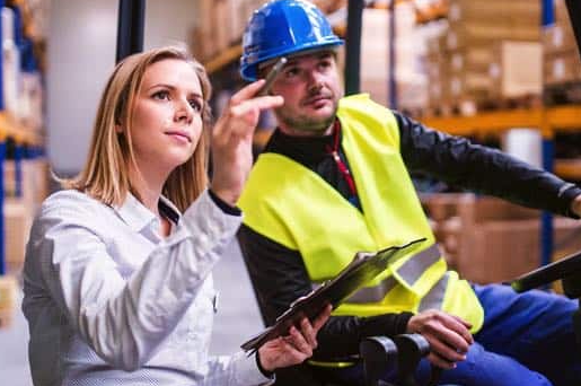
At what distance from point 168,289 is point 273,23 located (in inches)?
53.3

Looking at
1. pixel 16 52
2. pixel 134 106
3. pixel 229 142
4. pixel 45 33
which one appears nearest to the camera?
pixel 229 142

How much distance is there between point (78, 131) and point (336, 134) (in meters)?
19.1

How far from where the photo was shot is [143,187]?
1.95 meters

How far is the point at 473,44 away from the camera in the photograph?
6.74m

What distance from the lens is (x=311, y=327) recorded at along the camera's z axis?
203 cm

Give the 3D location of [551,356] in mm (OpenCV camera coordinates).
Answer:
(792, 495, 2623)

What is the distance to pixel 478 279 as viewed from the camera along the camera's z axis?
675cm

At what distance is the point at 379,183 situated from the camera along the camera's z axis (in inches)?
108

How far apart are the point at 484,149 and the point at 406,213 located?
47 cm

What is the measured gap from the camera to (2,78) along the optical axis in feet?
23.7

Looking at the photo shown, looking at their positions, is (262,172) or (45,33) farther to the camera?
(45,33)

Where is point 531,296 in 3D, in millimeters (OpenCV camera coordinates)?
(762, 326, 2720)

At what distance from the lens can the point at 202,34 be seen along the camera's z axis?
1684 cm

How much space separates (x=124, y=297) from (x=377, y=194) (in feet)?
4.35

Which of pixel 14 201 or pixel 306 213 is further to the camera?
pixel 14 201

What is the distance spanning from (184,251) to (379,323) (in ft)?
3.24

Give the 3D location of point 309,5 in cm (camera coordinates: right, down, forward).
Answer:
(6, -59, 270)

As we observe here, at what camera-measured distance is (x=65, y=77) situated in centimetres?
2115

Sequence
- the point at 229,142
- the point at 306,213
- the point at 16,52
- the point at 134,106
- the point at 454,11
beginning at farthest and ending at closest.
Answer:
the point at 16,52, the point at 454,11, the point at 306,213, the point at 134,106, the point at 229,142

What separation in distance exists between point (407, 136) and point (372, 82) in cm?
650

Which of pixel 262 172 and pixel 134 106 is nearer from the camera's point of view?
pixel 134 106

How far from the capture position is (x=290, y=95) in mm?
2713
